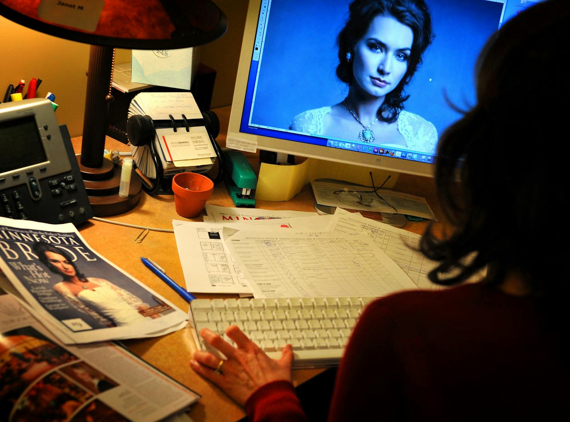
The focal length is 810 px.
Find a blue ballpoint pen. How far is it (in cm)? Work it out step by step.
Location: (167, 279)
Opposite edges: (141, 257), (193, 300)
Apparent size = sqrt((193 - 141)^2 + (300 - 257)^2) = 67 px
Real size: about 8.9 cm
Depth = focal length * real size / apparent size = 810 * 8.9 / 67 = 107.6 cm
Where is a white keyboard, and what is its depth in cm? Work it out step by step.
Location: (284, 324)
Opposite edges: (192, 318), (351, 329)
Apparent size = sqrt((351 - 192)^2 + (329 - 318)^2) = 159 px
Real size: about 20.2 cm
Depth = focal length * real size / apparent size = 810 * 20.2 / 159 = 102.9 cm
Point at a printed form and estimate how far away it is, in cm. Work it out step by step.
Location: (316, 264)
Opposite edges: (231, 254), (412, 282)
Apparent size = sqrt((412 - 231)^2 + (282 - 254)^2) = 183 px
Real size: about 26.9 cm
Depth = focal length * real size / apparent size = 810 * 26.9 / 183 = 119.1 cm
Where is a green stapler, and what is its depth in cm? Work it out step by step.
Location: (240, 179)
Opposite edges: (232, 149), (247, 205)
Apparent size = sqrt((247 - 232)^2 + (205 - 149)^2) = 58 px
Real size: about 9.5 cm
Depth = focal length * real size / apparent size = 810 * 9.5 / 58 = 132.7 cm
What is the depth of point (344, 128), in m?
1.313
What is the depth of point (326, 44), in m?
1.267
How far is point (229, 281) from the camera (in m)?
1.106
